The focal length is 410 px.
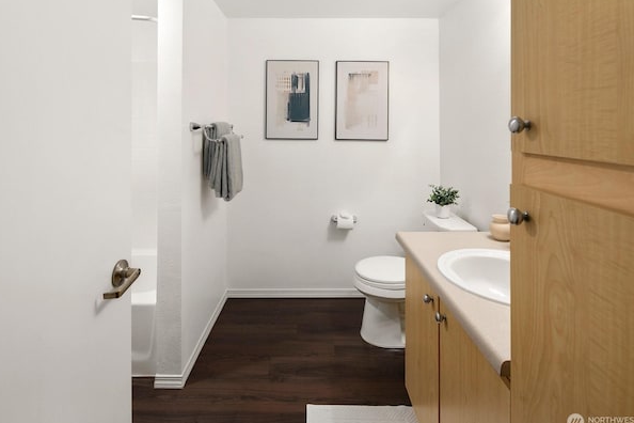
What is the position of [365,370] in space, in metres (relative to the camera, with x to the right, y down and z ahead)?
(0.28, 0.90, 2.36)

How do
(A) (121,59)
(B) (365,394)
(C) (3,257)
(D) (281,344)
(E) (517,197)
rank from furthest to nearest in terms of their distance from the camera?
(D) (281,344) → (B) (365,394) → (A) (121,59) → (E) (517,197) → (C) (3,257)

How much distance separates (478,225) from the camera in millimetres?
2699

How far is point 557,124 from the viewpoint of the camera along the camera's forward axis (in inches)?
26.1

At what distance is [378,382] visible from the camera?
7.33 ft

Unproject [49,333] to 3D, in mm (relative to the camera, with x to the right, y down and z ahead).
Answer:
(-496, 227, 757)

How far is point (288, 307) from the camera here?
3327 mm

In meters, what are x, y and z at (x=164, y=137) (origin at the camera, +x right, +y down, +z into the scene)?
(-0.80, -0.39, 2.17)

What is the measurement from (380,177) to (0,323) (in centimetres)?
303

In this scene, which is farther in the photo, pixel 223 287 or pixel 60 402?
pixel 223 287

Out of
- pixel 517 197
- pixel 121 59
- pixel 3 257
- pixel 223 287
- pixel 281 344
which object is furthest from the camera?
pixel 223 287

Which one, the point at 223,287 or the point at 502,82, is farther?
the point at 223,287

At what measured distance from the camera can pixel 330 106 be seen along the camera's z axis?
11.1ft

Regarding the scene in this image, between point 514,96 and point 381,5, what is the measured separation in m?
2.59

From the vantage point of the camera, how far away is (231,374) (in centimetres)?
229

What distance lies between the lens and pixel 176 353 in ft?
7.23

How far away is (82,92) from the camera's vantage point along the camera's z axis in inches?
33.3

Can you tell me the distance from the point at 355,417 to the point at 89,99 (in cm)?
175

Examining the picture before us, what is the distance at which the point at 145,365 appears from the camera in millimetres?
2303

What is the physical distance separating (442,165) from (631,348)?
3.00 m

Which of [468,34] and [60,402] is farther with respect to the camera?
[468,34]

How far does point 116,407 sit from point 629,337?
3.66ft

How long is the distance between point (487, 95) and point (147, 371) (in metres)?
2.54
